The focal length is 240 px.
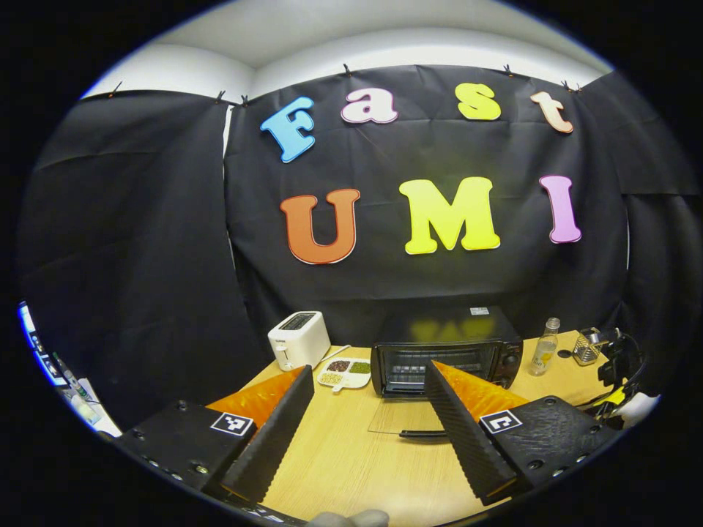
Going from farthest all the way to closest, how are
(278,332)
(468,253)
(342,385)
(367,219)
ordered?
(367,219)
(468,253)
(278,332)
(342,385)

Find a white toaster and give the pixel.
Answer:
(299,339)

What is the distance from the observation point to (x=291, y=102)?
0.782m

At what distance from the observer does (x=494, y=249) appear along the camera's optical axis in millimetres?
678

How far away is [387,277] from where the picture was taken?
0.781 metres

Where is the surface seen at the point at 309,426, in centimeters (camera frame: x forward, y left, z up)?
(39.1, 10.3, -40.5)

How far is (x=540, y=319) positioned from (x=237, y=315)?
1174 millimetres

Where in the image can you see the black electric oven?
(446, 351)

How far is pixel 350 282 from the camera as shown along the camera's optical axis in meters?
0.810

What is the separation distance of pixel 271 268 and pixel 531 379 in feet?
3.069

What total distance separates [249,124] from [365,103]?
536mm

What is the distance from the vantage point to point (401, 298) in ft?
2.495

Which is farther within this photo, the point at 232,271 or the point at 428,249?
the point at 232,271

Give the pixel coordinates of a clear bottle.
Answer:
[545,348]

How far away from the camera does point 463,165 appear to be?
2.219ft

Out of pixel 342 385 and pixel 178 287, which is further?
pixel 178 287

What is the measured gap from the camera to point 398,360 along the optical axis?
54.7cm

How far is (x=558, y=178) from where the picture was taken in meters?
0.553

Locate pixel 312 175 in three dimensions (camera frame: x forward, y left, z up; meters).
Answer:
(0.812, 0.151, 0.374)

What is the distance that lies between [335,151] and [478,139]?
0.536 metres
